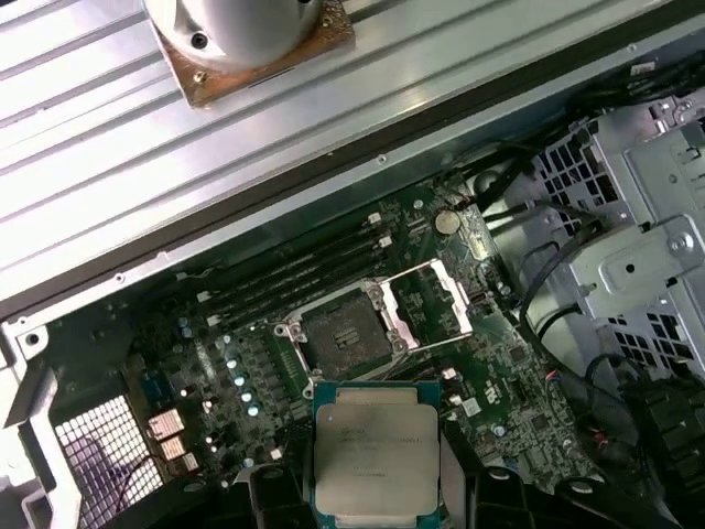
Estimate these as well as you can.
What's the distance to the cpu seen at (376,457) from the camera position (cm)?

15.0 cm

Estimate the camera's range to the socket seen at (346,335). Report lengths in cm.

35.4 cm

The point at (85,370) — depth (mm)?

255 mm

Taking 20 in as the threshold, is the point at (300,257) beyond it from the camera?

No

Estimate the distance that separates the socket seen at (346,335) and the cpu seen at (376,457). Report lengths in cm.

20.5 cm

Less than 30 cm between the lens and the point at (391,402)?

Yes

